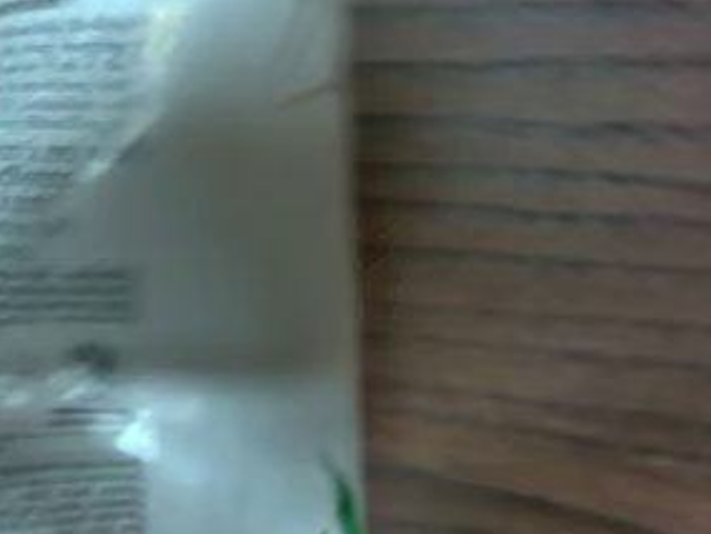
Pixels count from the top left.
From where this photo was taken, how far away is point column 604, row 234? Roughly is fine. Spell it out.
Six inches
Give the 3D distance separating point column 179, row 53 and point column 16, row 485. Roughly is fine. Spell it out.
Two inches
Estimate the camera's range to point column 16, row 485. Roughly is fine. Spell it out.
Four inches
